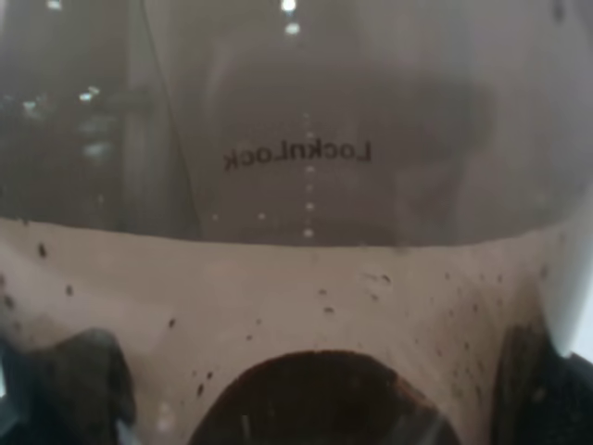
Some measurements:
What's the depth of point (587,336) in this frame (cm)? Round it.
approx. 23 centimetres
